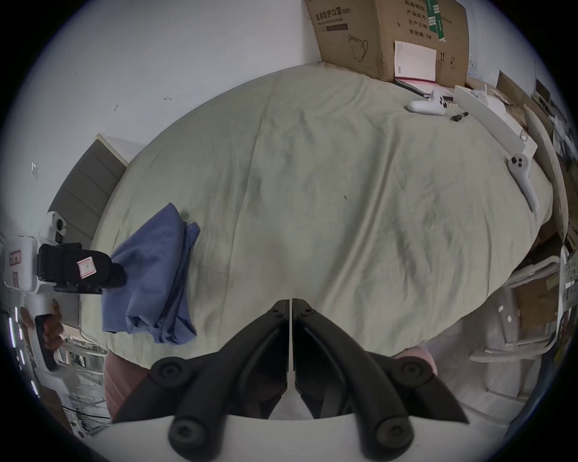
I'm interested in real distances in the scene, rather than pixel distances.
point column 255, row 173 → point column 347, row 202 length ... 14.9cm.
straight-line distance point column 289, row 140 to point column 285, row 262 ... 21.9cm.
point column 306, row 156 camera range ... 24.3cm.
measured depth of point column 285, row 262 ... 17.7cm.
